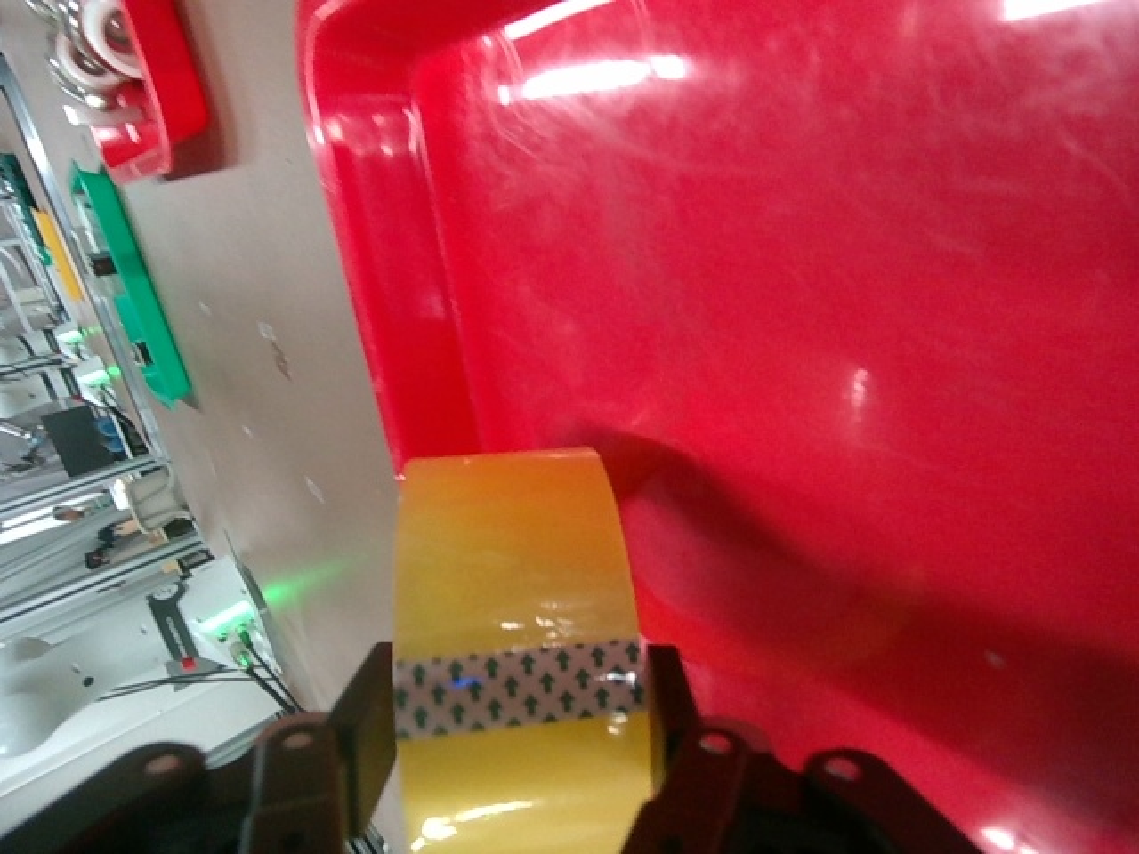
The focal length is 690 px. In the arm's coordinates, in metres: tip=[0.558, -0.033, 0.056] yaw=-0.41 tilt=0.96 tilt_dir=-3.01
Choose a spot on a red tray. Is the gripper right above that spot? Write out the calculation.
Red tray: pixel (792, 257)
Going straight down, the gripper lands at: (689, 571)
Gap right in the image ≈ 0.016 m
Gap up in the image ≈ 0.095 m
Image right, in the arm's axes = (cos(yaw), sin(yaw)) = (cos(-0.41), sin(-0.41)) = (0.917, -0.399)
Image up, in the arm's axes = (-sin(yaw), cos(yaw)) = (0.399, 0.917)
Move = gap right * image right + gap up * image up = 0.016 * (0.917, -0.399) + 0.095 * (0.399, 0.917) = (0.053, 0.081) m
Goal = tip + move = (0.558, -0.033) + (0.053, 0.081) = (0.611, 0.048) m
Length of the move = sqrt(0.053^2 + 0.081^2) = 0.097 m
Lined up (within 0.02 m)? 0.097 >= 0.02, so no
